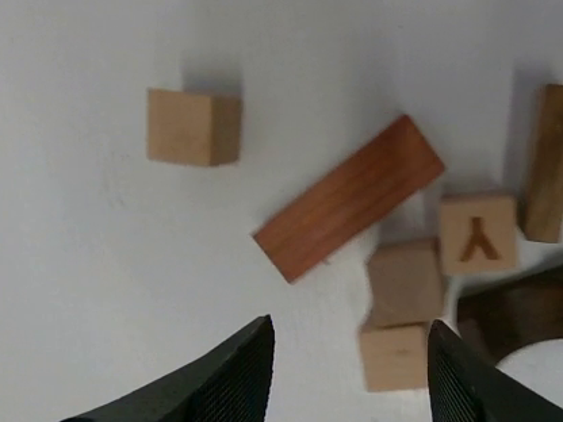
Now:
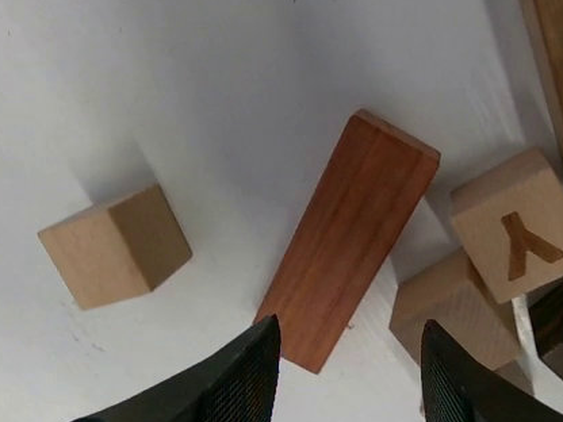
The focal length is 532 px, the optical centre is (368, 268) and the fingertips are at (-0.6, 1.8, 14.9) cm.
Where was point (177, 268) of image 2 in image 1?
[229, 162]
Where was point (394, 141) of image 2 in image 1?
[424, 143]
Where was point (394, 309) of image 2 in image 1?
[370, 254]
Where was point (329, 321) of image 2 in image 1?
[318, 247]
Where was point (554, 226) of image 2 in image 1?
[500, 237]
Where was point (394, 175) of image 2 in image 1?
[412, 165]
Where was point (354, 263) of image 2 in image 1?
[355, 213]
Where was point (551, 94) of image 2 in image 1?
[531, 156]
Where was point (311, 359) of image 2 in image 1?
[293, 270]
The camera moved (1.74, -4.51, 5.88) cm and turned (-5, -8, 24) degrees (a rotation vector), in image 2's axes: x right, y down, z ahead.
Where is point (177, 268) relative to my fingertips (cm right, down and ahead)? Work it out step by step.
Same point in image 1: (229, 162)
Lens distortion: small
With the camera's turn undone = (229, 162) rotated by (5, 8, -24) degrees = (263, 168)
Disparity in y = 168 − 268 = -100 px
Pixels from centre = 168 − 268 = -100 px
Depth = (focal length × move down − pixels from centre × move ahead) ÷ disparity = (532 × (-4.51) − (-100) × 5.88) ÷ (-100) = (-2399.32 − (-588)) ÷ (-100) = -1811.32 ÷ (-100) = 18.1 cm
Right of the camera = (x − centre x) × depth ÷ focal length = (177 − 368) × 18.1 ÷ 532 = -6.5 cm
Down from the camera = (y − centre y) × depth ÷ focal length = (268 − 268) × 18.1 ÷ 532 = 0.0 cm
Offset = (right, down, depth) − fingertips = (-6.5, 0.0, 18.1) − (-0.6, 1.8, 14.9) = (-5.9, -1.8, 3.2) cm
Would the fingertips close on that exact spot? no
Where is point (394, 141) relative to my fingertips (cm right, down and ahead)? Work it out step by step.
Same point in image 1: (424, 143)
Lens distortion: small
With the camera's turn undone = (424, 143) rotated by (5, 8, -24) degrees = (432, 63)
Disparity in y = 63 − 141 = -78 px
Pixels from centre = 63 − 268 = -205 px
Depth = (focal length × move down − pixels from centre × move ahead) ÷ disparity = (532 × (-4.51) − (-205) × 5.88) ÷ (-78) = (-2399.32 − (-1205.4)) ÷ (-78) = -1193.92 ÷ (-78) = 15.3 cm
Right of the camera = (x − centre x) × depth ÷ focal length = (394 − 368) × 15.3 ÷ 532 = 0.7 cm
Down from the camera = (y − centre y) × depth ÷ focal length = (141 − 268) × 15.3 ÷ 532 = -3.7 cm
Offset = (right, down, depth) − fingertips = (0.7, -3.7, 15.3) − (-0.6, 1.8, 14.9) = (1.3, -5.5, 0.4) cm
Would the fingertips close on that exact spot? no
